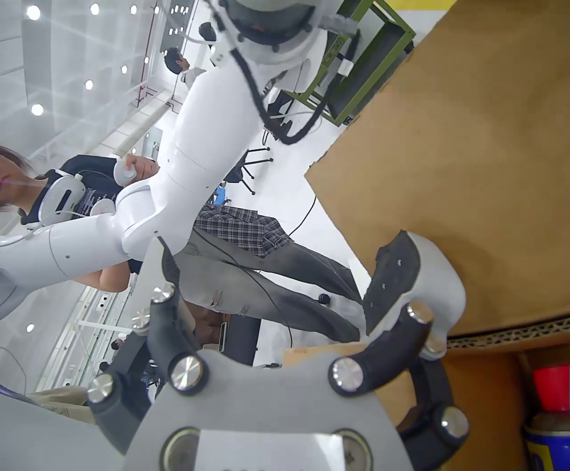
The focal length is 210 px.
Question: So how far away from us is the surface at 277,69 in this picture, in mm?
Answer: 174 mm

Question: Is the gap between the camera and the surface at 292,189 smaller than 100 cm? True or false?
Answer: False

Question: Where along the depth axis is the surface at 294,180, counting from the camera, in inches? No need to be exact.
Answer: 87 in

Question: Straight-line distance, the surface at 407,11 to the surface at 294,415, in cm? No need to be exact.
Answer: 228 cm

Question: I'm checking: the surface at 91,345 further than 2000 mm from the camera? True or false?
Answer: True

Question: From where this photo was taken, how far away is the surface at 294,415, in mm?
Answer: 49 mm

